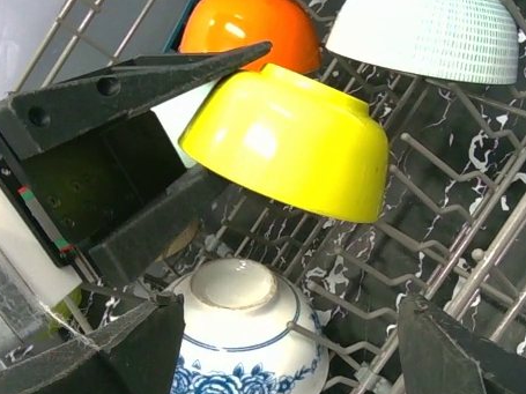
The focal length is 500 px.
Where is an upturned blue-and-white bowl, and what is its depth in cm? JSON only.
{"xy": [232, 361], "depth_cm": 25.5}
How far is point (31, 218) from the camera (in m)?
0.202
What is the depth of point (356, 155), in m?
0.227
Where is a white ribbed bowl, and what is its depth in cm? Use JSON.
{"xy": [429, 20], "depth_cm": 24.8}
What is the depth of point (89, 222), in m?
0.212
